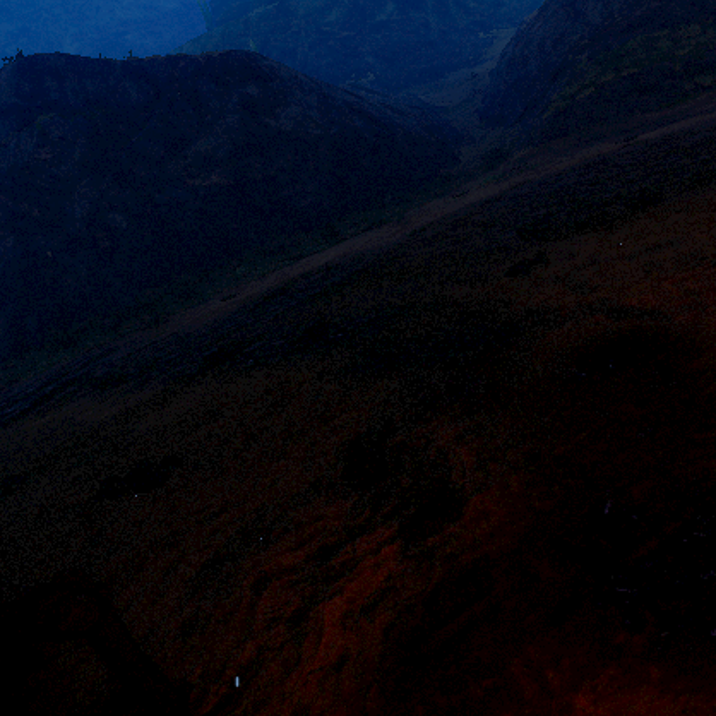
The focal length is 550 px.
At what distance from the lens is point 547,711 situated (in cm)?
189

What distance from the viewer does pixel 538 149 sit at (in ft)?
70.0

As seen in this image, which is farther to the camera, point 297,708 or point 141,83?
point 141,83

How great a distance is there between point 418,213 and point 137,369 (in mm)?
11146

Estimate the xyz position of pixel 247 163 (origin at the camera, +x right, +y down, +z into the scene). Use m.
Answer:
(-4.78, -8.77, 26.08)

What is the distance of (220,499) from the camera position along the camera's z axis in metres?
4.58

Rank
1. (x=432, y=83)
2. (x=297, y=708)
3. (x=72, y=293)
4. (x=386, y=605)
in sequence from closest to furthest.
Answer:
(x=297, y=708) < (x=386, y=605) < (x=72, y=293) < (x=432, y=83)

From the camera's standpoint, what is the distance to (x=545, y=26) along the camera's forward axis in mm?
29965

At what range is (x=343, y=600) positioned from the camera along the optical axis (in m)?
2.89

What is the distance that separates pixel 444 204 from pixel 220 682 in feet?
57.6

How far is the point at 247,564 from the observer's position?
3.60 m

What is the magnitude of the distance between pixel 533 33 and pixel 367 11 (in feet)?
100

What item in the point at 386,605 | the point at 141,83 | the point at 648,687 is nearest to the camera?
the point at 648,687

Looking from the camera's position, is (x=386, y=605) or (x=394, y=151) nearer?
(x=386, y=605)

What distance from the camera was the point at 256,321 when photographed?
38.3ft

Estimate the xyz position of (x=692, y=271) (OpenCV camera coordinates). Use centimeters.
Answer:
(325, -84, 495)

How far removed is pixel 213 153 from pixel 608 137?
1703 centimetres

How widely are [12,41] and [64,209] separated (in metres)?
70.7

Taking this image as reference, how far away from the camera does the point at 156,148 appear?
2618cm

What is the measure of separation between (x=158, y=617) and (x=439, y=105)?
43164 mm

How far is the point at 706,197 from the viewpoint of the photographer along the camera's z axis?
712 cm

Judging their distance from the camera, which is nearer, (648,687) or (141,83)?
(648,687)

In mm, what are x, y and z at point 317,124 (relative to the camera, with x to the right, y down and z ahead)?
(-1717, -11238, 27362)
